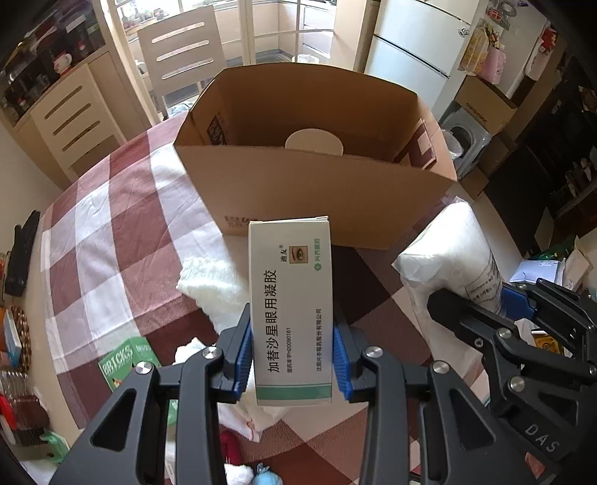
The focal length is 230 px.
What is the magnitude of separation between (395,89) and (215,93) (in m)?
0.21

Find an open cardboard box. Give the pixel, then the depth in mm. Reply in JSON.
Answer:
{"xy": [317, 194], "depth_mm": 196}

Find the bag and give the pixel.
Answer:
(452, 254)

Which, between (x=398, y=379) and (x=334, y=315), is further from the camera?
(x=334, y=315)

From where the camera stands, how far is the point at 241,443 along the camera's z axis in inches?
8.25

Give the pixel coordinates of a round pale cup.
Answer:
(313, 143)

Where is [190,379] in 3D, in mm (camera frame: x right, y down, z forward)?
(-34, 42, 60)

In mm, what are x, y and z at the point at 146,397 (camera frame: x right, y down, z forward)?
(-46, 45, 49)

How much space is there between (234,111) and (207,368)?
0.30m

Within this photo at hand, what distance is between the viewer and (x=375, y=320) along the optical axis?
0.27m

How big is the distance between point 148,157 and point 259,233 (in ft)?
1.40

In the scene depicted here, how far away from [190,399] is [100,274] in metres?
0.39

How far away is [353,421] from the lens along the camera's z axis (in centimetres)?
22.5

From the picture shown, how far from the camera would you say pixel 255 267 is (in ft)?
0.33

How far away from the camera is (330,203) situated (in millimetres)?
207

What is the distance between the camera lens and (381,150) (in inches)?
11.91

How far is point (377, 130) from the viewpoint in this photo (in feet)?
0.90

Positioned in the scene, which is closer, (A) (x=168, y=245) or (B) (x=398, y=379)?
(B) (x=398, y=379)

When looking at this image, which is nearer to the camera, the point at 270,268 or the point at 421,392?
the point at 421,392

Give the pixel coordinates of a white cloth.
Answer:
[216,291]

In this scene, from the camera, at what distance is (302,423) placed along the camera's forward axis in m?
0.23
